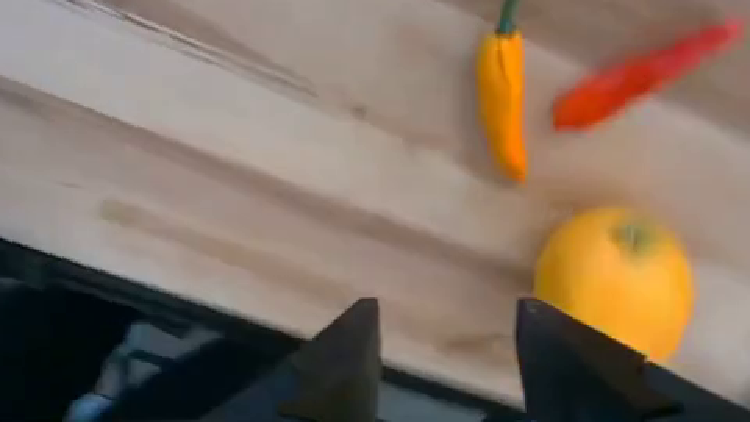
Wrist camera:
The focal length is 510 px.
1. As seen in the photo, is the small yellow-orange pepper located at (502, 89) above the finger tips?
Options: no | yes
yes
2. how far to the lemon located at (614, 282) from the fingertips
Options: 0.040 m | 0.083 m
0.083 m
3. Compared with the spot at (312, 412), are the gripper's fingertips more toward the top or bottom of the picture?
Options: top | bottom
top
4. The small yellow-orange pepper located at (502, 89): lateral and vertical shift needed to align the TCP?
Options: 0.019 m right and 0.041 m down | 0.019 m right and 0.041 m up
0.019 m right and 0.041 m up
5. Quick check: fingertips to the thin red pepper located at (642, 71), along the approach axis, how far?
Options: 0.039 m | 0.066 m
0.066 m
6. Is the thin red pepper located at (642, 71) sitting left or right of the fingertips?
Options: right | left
right
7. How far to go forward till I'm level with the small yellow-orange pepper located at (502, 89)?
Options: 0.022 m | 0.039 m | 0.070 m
0.070 m
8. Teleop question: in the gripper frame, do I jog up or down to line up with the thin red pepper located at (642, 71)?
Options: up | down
up
